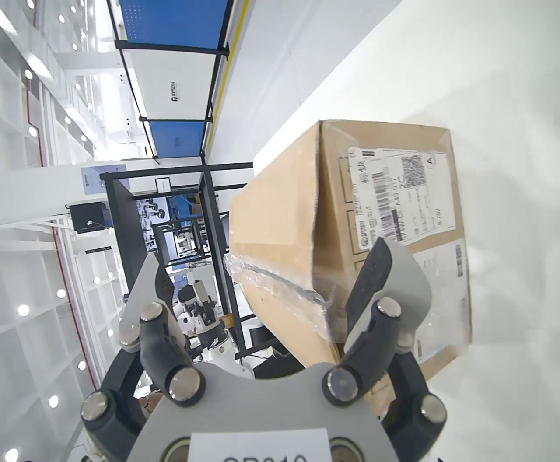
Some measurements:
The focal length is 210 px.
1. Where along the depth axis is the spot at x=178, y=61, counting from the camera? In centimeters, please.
Around 221.5 centimeters.
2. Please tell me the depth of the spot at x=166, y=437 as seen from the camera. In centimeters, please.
Its depth is about 4.7 centimeters.
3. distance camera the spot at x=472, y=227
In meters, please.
I'd say 0.206 meters.
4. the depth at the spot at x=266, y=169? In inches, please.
That's 9.9 inches.
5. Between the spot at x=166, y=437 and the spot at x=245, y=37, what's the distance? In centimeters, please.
Close to 260.7 centimeters.
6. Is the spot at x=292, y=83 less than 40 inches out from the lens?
No
